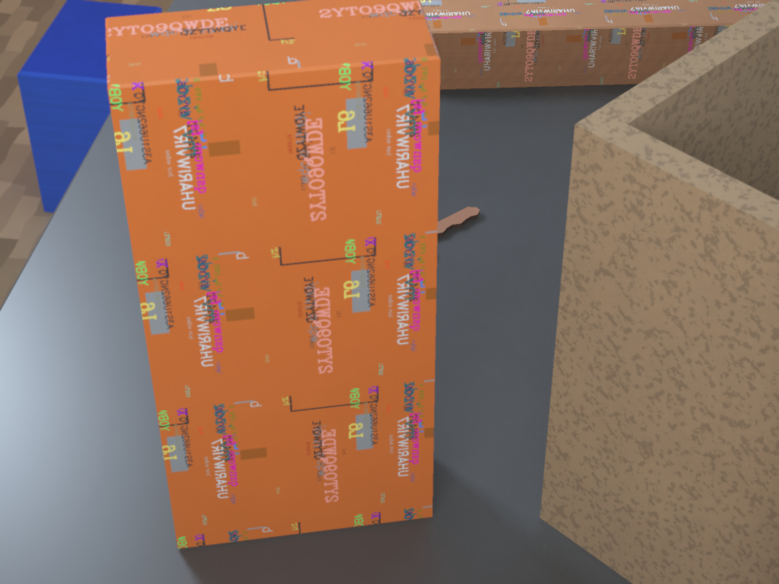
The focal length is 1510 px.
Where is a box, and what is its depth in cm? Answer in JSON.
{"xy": [285, 257], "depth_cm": 45.3}
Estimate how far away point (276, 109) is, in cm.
41.8
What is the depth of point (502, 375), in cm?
59.6
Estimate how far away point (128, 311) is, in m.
0.627
